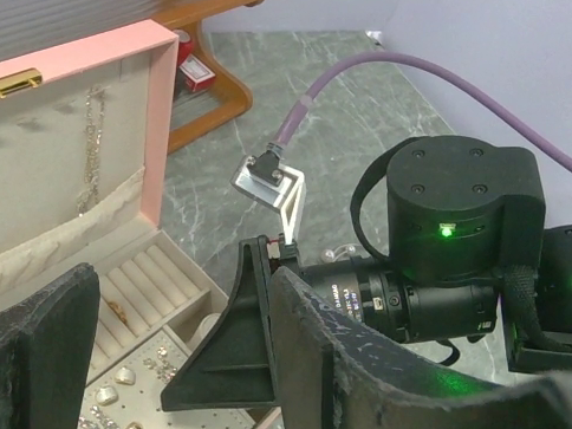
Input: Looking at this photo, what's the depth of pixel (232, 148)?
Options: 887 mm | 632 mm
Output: 632 mm
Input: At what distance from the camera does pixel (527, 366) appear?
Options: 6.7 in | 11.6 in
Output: 11.6 in
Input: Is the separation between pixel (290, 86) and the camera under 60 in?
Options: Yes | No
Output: Yes
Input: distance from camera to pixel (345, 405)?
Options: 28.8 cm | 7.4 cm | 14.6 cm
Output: 7.4 cm
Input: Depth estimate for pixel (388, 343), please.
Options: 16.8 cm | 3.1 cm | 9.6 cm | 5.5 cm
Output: 9.6 cm
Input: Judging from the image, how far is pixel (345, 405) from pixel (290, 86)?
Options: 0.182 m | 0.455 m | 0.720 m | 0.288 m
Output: 0.720 m
